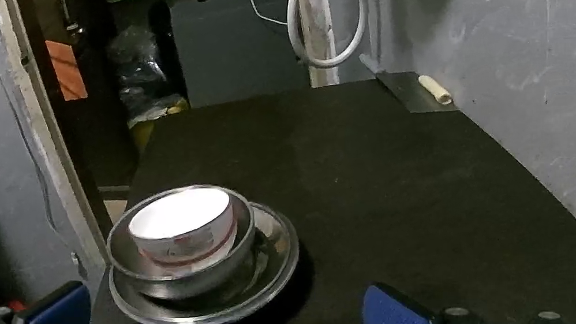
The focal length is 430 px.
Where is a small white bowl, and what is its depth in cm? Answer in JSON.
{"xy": [181, 230], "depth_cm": 32.2}
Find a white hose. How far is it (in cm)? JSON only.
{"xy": [335, 61], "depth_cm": 88.1}
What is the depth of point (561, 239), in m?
0.313
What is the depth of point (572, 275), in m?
0.276
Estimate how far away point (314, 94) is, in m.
0.730
